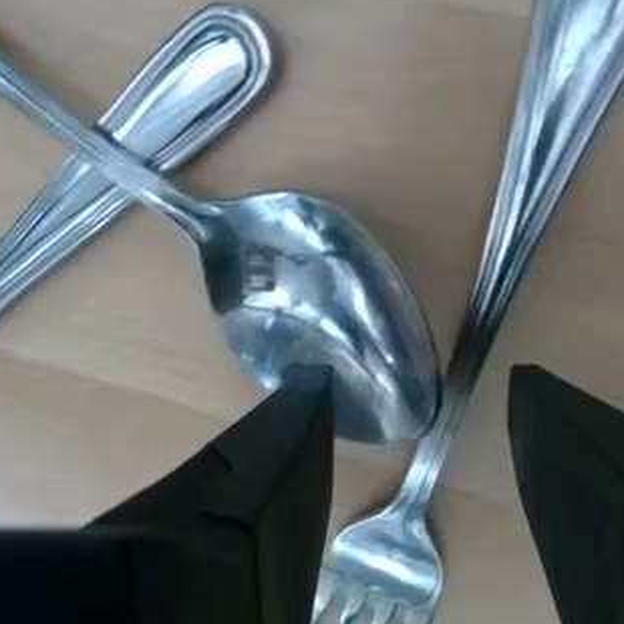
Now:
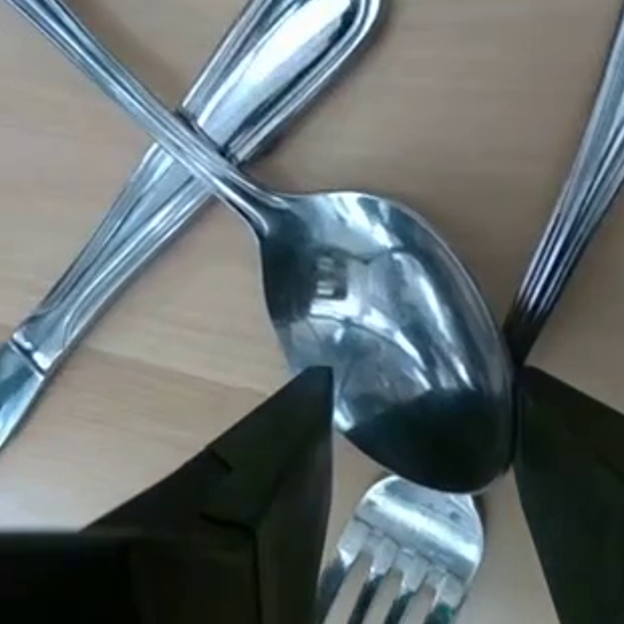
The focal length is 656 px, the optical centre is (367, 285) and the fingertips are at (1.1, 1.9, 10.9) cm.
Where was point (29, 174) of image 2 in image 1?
out of view
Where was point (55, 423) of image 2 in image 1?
out of view
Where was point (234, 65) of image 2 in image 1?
[147, 96]
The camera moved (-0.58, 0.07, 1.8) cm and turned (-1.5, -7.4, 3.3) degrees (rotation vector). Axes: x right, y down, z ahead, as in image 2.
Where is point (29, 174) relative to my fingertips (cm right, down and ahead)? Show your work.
In image 1: out of view, so can't triangulate
Depth ≈ 14.1 cm
Right of the camera = (x − centre x) × depth ÷ focal length = (29 − 367) × 14.1 ÷ 656 = -7.3 cm
Down from the camera = (y − centre y) × depth ÷ focal length = (174 − 285) × 14.1 ÷ 656 = -2.4 cm
Offset = (right, down, depth) − fingertips = (-7.3, -2.4, 14.1) − (1.1, 1.9, 10.9) = (-8.4, -4.3, 3.2) cm
Between the fingers? no
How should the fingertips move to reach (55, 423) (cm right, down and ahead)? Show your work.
In image 1: out of view, so can't triangulate
Depth ≈ 15.6 cm
Right of the camera = (x − centre x) × depth ÷ focal length = (55 − 367) × 15.6 ÷ 656 = -7.4 cm
Down from the camera = (y − centre y) × depth ÷ focal length = (423 − 285) × 15.6 ÷ 656 = 3.3 cm
Offset = (right, down, depth) − fingertips = (-7.4, 3.3, 15.6) − (1.1, 1.9, 10.9) = (-8.5, 1.4, 4.7) cm
Between the fingers? no
